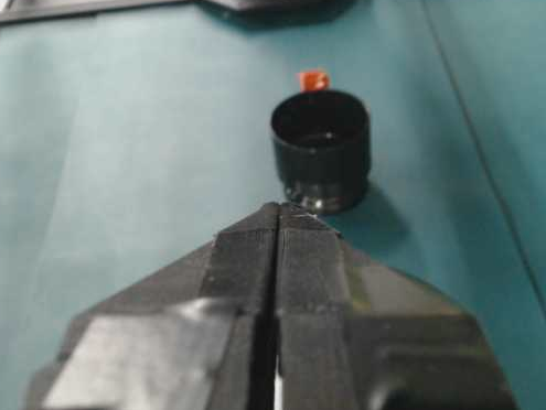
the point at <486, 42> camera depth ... 0.657 m
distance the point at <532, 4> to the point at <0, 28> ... 0.586 m
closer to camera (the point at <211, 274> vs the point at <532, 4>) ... the point at <211, 274>
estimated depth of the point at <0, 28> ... 0.804 m
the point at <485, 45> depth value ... 0.652 m
